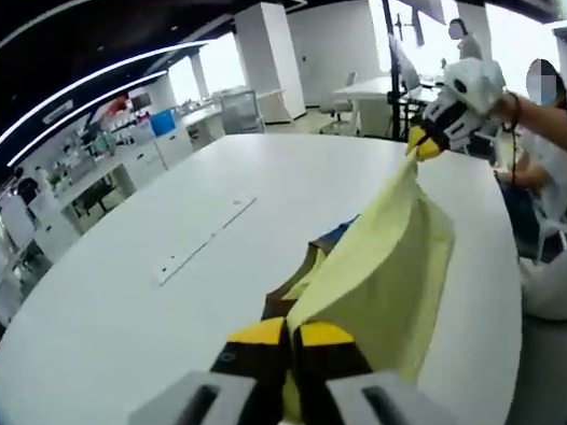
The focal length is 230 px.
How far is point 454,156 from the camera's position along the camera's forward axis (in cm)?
55.5

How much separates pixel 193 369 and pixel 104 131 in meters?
6.23

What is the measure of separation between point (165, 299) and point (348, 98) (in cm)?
226.8

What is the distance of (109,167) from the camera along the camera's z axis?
5.839ft

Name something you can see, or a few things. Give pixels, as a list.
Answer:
- garment (386,263)

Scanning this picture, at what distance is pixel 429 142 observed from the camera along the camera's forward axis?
0.26m

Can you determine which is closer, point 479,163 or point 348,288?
point 348,288

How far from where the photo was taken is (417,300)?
0.23 meters

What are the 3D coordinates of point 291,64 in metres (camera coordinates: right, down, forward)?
(0.149, -3.047, 3.937)

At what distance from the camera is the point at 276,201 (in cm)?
52.1

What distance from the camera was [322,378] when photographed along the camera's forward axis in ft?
0.20

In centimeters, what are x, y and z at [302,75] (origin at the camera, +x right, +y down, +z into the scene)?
(42.0, -318.5, 459.2)

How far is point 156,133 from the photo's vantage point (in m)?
2.31

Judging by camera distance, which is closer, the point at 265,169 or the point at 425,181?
the point at 425,181

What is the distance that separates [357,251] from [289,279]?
7.82 inches

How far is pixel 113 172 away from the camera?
2116 mm

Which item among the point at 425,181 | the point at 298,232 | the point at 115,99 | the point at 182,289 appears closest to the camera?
the point at 182,289

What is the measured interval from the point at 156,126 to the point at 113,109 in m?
4.60
